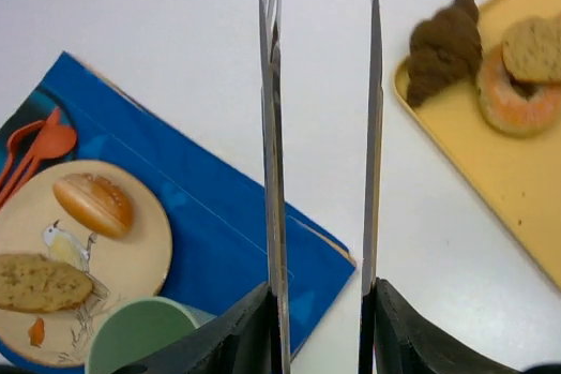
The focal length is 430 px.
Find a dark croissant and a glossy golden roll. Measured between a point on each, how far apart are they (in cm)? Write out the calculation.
Dark croissant: at (439, 45), depth ≈ 39.3 cm
Glossy golden roll: at (93, 204), depth ≈ 38.0 cm
Offset in the image plane ≈ 34.9 cm
Depth offset = 39.3 - 38.0 = 1.3 cm
Distance = √(offset in the image plane² + depth offset²) = √(34.9² + 1.3²) = 34.9 cm
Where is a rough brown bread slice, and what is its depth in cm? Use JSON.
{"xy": [39, 281], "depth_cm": 39.5}
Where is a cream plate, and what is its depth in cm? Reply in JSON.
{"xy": [145, 242], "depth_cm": 41.0}
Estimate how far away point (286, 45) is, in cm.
46.0
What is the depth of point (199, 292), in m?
0.408
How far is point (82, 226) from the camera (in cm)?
42.9
